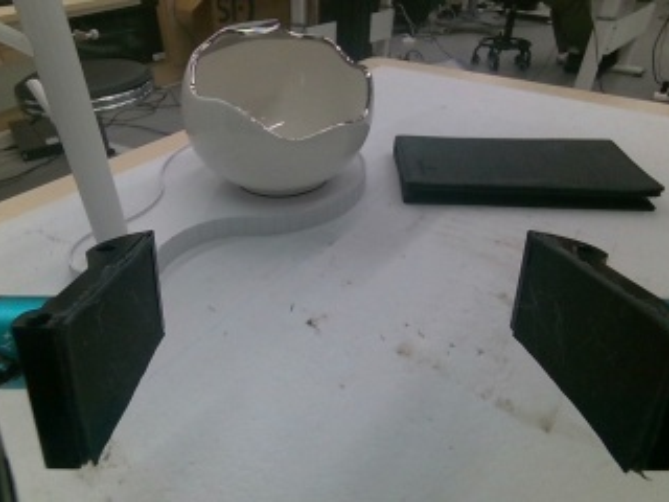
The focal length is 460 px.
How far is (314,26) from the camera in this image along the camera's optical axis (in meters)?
2.159

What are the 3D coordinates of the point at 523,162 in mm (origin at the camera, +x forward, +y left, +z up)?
(377, -151, 71)

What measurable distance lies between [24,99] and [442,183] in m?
1.020

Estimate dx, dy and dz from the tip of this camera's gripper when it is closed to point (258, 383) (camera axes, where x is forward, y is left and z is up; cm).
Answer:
(10.1, 3.7, -5.6)

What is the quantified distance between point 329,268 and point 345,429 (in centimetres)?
11.2

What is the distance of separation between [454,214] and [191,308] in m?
0.203

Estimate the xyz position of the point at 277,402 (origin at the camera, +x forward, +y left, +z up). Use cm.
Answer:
(20.7, 2.7, -7.0)

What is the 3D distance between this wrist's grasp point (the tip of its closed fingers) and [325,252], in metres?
0.189

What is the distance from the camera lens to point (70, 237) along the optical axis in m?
0.307

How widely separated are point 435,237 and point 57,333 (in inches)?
11.07

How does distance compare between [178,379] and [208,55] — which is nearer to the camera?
[178,379]

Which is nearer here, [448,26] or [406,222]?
[406,222]

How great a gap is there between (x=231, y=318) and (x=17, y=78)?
1.771m

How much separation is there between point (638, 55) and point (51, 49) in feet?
12.818

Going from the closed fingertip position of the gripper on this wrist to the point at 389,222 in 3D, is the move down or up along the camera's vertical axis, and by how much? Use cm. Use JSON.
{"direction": "up", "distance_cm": 2.8}

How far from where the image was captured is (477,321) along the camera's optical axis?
255mm

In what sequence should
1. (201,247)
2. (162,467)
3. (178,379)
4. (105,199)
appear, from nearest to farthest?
1. (162,467)
2. (178,379)
3. (105,199)
4. (201,247)

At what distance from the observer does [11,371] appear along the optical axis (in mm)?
67

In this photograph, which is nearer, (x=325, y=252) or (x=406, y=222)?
(x=325, y=252)

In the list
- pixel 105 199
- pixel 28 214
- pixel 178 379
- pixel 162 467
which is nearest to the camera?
pixel 162 467

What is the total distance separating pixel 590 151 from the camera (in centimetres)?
39.7

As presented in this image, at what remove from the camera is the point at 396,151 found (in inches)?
15.56

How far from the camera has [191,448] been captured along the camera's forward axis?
18.7 cm

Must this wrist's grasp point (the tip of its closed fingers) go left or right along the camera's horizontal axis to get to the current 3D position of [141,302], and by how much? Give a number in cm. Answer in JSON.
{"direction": "left", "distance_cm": 3.8}

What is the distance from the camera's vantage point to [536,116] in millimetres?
518

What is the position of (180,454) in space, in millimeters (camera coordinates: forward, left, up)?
(184, 64, -85)

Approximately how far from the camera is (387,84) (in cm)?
60.3
